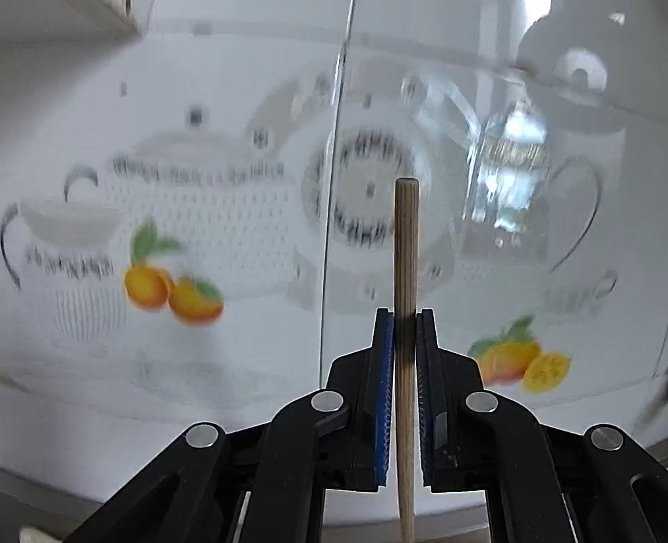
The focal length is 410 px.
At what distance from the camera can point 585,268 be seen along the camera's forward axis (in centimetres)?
26.4

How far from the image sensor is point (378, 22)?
20.5 cm

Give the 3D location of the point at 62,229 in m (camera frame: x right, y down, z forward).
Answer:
(-0.175, -0.019, 0.217)

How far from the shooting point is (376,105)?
0.219 meters

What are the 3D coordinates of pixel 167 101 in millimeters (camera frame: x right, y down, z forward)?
(-100, -92, 205)

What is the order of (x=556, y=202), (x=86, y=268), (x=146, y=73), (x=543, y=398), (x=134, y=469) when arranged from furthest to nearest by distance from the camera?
1. (x=543, y=398)
2. (x=134, y=469)
3. (x=556, y=202)
4. (x=86, y=268)
5. (x=146, y=73)

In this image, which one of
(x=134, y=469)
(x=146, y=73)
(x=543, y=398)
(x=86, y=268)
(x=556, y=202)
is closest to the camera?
(x=146, y=73)

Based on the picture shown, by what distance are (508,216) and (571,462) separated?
8.33 inches

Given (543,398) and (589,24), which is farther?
(543,398)

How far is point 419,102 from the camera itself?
221 millimetres

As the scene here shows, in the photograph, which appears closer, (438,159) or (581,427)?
(438,159)

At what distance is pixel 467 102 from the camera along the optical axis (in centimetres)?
22.3

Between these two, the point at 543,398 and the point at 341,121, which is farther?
the point at 543,398

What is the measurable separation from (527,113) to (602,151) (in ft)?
0.242

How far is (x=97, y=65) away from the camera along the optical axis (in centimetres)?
19.3

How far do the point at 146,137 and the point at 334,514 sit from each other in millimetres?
306

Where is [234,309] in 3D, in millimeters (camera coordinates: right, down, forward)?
(-61, 24, 242)

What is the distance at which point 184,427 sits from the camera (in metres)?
0.260

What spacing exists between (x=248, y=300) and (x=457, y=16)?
8.52 inches

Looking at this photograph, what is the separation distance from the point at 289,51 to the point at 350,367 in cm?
18.5

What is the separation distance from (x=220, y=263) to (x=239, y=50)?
0.122 metres

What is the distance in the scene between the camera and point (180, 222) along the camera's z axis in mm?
225

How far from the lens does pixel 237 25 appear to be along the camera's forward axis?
19.8 cm
